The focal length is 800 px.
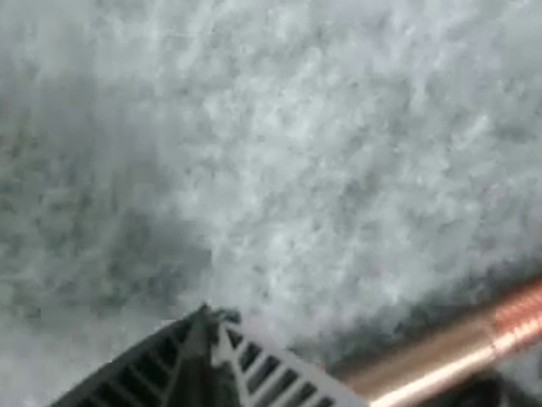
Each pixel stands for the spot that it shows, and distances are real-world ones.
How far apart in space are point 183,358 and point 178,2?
0.197ft

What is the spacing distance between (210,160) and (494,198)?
50 millimetres

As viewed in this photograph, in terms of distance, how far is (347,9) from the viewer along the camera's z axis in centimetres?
13.8

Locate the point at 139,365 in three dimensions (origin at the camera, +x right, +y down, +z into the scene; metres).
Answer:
(-0.019, 0.024, 0.115)

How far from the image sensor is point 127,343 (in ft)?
0.445

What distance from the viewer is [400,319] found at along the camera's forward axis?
0.139 meters

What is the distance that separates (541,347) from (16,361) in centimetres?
9.1

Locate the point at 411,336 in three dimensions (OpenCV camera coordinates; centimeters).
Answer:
(2.4, 2.3, 13.9)

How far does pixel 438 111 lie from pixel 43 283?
0.242 ft

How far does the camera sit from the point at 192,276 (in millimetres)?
137

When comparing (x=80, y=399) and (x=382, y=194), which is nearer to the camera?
(x=80, y=399)

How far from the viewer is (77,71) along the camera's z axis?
13.5cm

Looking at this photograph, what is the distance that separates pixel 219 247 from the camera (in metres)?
0.137

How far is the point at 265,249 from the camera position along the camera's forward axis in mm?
137

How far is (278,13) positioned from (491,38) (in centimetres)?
3.7

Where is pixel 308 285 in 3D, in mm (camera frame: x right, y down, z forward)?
(6, 14, 138)

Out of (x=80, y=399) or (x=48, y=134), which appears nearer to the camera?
(x=80, y=399)

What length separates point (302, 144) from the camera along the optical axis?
138mm

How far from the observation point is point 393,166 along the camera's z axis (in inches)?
5.48

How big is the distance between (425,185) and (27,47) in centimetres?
7.2
